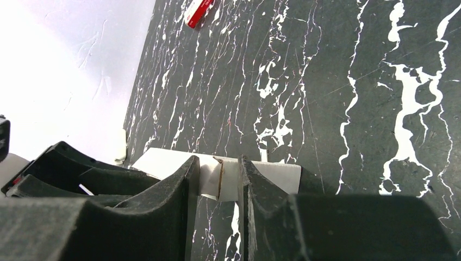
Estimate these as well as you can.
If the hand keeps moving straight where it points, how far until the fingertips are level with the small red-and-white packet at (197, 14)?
Close to 13.5 inches.

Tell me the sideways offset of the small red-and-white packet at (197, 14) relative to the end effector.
I'd say 1.8 inches left.

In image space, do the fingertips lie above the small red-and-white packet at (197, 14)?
No.

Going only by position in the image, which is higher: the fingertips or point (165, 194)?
The fingertips are higher in the image.

